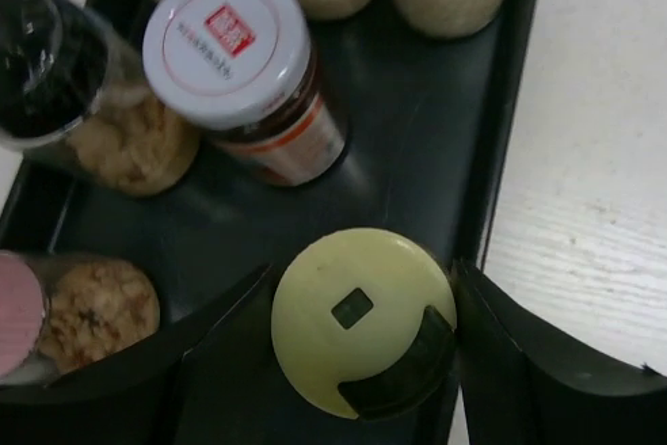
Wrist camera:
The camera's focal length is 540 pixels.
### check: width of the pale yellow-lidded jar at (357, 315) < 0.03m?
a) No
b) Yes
a

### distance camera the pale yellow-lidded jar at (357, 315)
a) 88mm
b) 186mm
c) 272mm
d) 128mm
d

